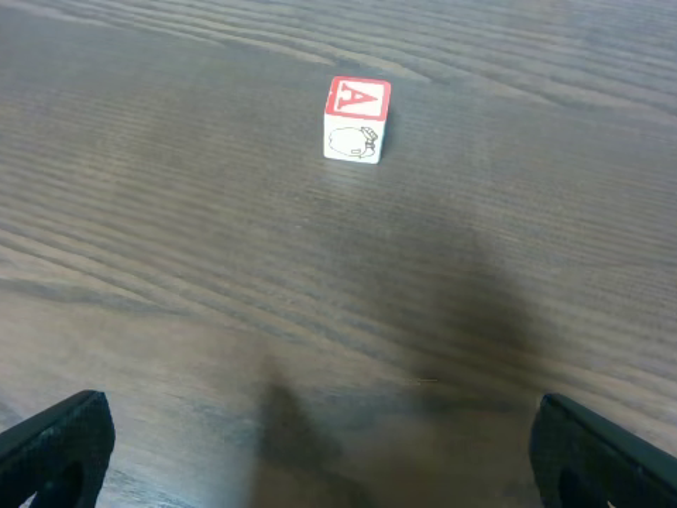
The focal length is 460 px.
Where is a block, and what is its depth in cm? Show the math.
Pixel: (357, 107)
Edge pixels: (349, 159), (361, 78)
Size in the image = sqrt((361 - 349)**2 + (159 - 78)**2) = 82 px
Physical size ~ 4.1 cm
Distance from the camera = focal length * physical size / size in the image = 460 * 4.1 / 82 = 23.0 cm
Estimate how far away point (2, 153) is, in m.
0.253
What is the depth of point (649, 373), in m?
0.187
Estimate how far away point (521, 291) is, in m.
0.207
